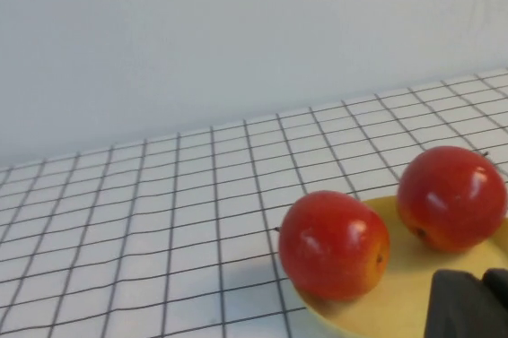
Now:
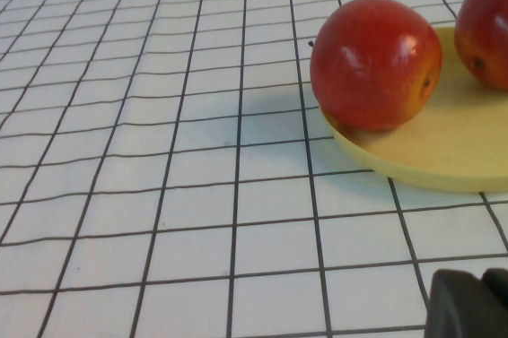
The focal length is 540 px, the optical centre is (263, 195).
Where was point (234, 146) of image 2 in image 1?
[220, 324]
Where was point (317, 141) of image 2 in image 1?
[294, 312]
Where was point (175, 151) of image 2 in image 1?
[166, 333]
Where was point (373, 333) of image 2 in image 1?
out of view
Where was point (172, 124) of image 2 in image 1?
[161, 305]
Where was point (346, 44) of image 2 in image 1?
[306, 234]
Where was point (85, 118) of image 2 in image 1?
[80, 307]
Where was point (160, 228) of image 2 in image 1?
out of view
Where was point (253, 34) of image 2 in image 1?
[225, 207]
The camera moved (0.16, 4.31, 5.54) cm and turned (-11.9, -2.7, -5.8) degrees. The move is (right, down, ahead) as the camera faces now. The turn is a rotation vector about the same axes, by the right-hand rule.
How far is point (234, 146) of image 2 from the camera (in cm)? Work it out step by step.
In image 1: (220, 324)
Lens distortion: small
Corrected for the turn = (220, 324) rotated by (11.9, 2.7, 5.8) degrees = (240, 206)
Parallax in y = 206 - 146 = 60 px
Pixels from centre = 206 - 195 = 11 px
Depth = (focal length * move down - pixels from centre * move ahead) / parallax = (540 * 4.31 - 11 * 5.54) / 60 = (2327.4 - 60.94) / 60 = 2266.46 / 60 = 37.8 cm
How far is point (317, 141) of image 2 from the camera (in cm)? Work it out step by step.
In image 1: (294, 312)
Lens distortion: small
Corrected for the turn = (294, 312) rotated by (11.9, 2.7, 5.8) degrees = (312, 202)
Parallax in y = 202 - 141 = 61 px
Pixels from centre = 202 - 195 = 7 px
Depth = (focal length * move down - pixels from centre * move ahead) / parallax = (540 * 4.31 - 7 * 5.54) / 61 = (2327.4 - 38.78) / 61 = 2288.62 / 61 = 37.5 cm
